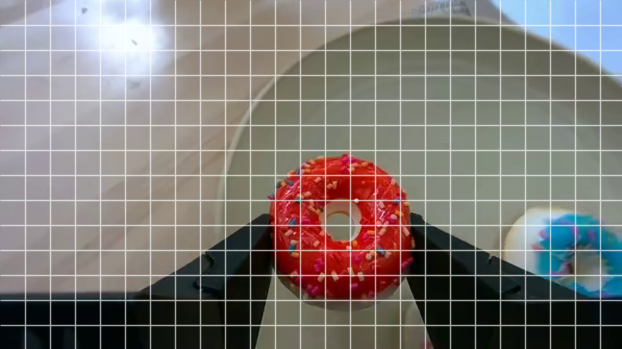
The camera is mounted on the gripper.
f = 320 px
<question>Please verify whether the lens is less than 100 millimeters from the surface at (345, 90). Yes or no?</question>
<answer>no</answer>
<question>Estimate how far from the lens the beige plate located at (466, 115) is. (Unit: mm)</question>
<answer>167 millimeters</answer>
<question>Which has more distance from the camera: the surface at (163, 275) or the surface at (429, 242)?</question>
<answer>the surface at (163, 275)</answer>
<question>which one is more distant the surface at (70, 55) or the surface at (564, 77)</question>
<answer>the surface at (70, 55)</answer>
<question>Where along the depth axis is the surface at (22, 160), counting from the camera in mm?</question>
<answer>149 millimeters</answer>
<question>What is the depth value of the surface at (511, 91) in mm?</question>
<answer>162 millimeters</answer>
